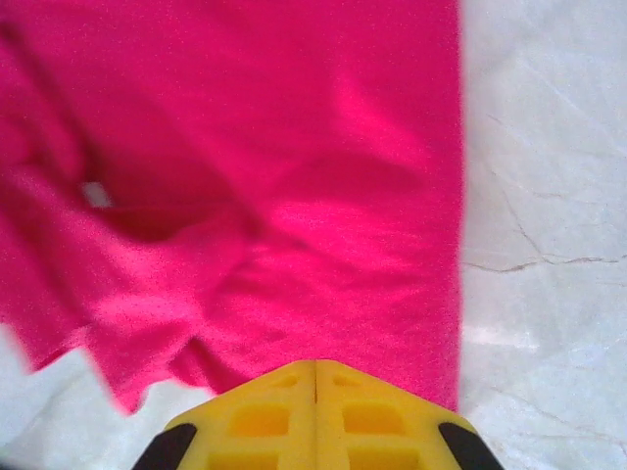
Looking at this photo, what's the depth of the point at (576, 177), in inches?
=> About 5.6 inches.
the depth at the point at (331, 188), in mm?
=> About 162 millimeters.
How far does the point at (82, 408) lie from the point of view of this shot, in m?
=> About 0.289 meters.
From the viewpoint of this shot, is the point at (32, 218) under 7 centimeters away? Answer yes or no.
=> No.
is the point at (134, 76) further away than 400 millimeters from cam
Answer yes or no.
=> No.
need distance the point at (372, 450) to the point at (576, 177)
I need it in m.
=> About 0.135 meters.
